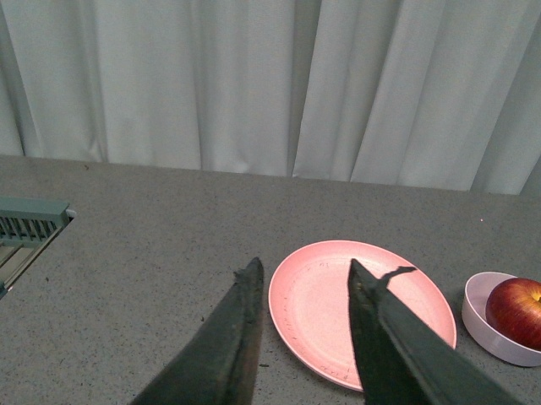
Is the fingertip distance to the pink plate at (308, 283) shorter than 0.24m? No.
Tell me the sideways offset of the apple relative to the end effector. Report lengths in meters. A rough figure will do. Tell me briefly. Approximately 0.27m right.
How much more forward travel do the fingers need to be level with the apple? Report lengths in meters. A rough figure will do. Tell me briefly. Something like 0.20m.
